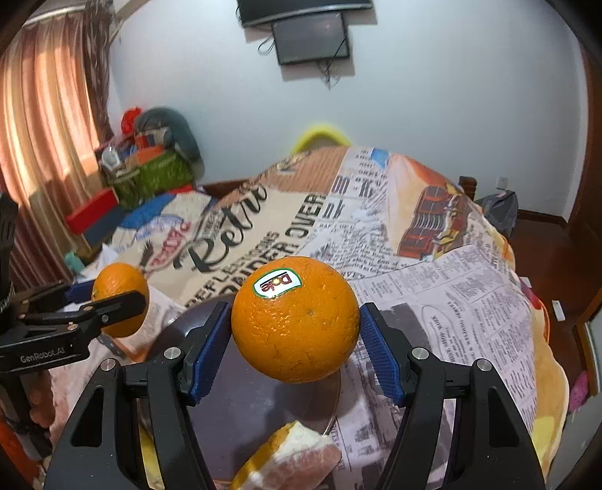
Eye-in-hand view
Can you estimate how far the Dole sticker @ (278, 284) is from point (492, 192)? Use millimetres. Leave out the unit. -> 1769
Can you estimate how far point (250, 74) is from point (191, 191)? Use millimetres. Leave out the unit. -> 825
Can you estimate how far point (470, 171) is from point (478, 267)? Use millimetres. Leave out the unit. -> 1345
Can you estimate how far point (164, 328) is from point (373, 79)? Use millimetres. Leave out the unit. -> 1391
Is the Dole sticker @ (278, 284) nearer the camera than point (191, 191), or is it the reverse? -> Dole sticker @ (278, 284)
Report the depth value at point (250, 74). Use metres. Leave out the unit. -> 1.117
